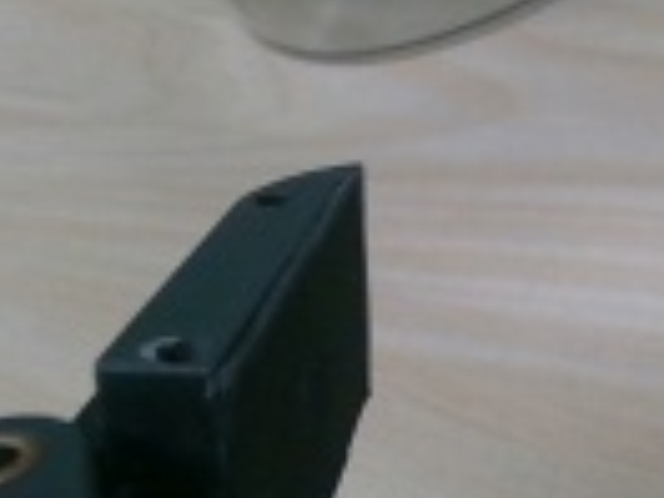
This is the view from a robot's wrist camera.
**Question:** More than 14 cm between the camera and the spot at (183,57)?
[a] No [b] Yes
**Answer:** [b]

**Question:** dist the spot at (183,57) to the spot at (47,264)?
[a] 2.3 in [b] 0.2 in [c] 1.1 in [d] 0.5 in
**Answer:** [a]

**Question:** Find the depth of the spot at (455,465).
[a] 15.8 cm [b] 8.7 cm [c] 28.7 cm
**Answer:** [a]

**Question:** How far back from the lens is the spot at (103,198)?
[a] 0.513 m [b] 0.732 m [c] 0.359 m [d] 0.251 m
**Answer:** [d]

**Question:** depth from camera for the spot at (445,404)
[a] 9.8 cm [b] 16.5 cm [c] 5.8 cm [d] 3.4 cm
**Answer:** [b]

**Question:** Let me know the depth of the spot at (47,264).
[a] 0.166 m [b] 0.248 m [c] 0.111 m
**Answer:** [b]

